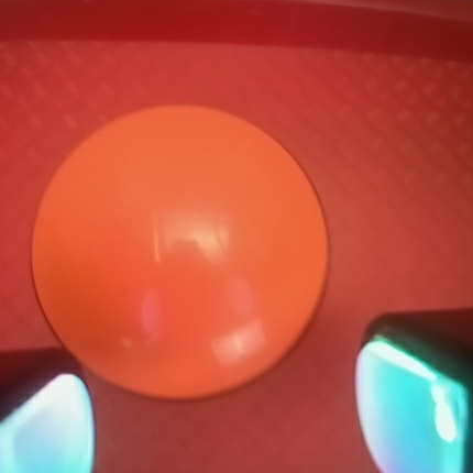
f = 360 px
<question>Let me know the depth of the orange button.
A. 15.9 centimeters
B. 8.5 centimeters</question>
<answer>B</answer>
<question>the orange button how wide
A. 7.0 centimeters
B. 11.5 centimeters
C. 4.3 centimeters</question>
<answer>A</answer>
